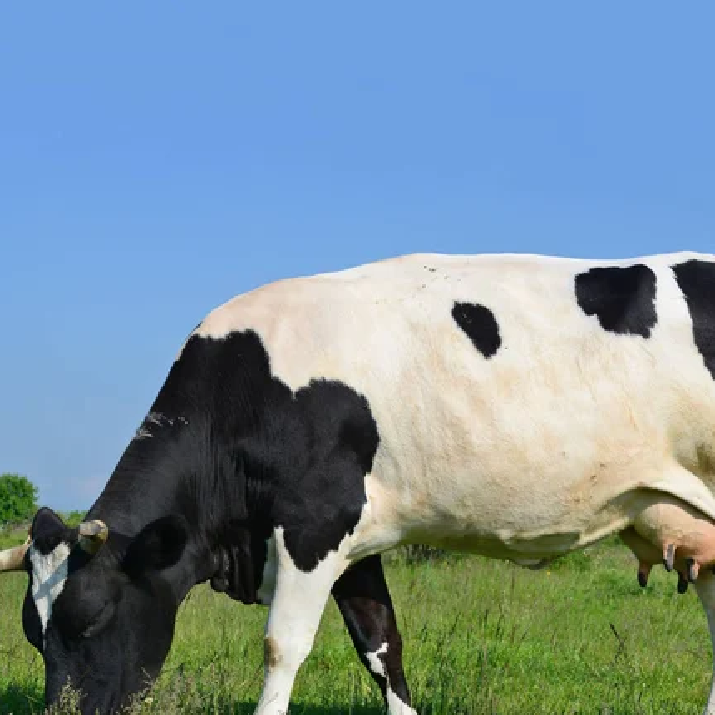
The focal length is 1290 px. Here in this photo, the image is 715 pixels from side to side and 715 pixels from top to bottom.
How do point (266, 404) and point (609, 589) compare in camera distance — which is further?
point (609, 589)

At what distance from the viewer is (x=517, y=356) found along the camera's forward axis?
22.7ft

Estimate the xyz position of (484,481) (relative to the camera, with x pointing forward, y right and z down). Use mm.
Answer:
(6812, 676, 658)

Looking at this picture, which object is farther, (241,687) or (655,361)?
(241,687)

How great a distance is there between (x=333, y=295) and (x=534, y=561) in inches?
75.4

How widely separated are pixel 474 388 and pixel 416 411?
1.10ft

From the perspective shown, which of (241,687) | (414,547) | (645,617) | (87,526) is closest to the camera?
(87,526)

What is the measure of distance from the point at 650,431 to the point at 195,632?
4916 mm

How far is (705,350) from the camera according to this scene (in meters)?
7.07

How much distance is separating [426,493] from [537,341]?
40.1 inches

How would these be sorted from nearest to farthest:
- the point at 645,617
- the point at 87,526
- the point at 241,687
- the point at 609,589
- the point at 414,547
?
the point at 87,526 → the point at 241,687 → the point at 645,617 → the point at 609,589 → the point at 414,547

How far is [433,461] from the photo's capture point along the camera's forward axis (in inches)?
268

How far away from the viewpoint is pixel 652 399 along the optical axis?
6908 millimetres

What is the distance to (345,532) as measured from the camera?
680cm

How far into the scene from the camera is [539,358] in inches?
273

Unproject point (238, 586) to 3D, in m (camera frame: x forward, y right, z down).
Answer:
(7.29, -0.67, 1.30)

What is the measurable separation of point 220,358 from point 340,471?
39.0 inches

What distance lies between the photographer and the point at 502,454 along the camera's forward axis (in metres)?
6.79

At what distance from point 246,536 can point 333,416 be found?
0.89 meters

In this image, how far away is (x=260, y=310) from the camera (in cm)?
732

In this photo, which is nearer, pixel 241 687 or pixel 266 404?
pixel 266 404

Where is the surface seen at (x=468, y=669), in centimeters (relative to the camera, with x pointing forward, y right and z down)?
(902, 78, 221)

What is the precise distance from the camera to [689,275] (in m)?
7.34
